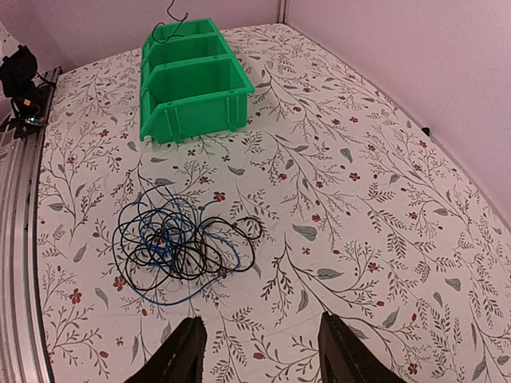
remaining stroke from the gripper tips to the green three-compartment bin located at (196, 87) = 426 mm
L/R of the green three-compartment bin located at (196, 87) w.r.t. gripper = left
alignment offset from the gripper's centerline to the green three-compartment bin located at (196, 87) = left: 107 mm, then up: 59 mm
